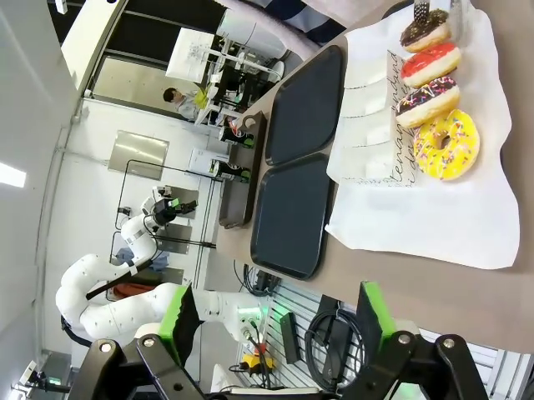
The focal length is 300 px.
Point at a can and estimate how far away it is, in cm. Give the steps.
Position in the image: (223, 170)
Opposite edges: (211, 167), (249, 176)
Apparent span = sqrt((249 - 211)**2 + (176 - 167)**2) = 39 px
True span ~ 12.8 cm
Distance = focal length * true span / apparent span = 300 * 12.8 / 39 = 98.5 cm
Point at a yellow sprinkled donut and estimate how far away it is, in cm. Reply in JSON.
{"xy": [444, 158], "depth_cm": 30.5}
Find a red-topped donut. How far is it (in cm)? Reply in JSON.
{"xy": [436, 60], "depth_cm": 29.2}
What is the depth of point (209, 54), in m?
2.843
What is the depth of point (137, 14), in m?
3.727
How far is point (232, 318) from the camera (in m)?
1.030
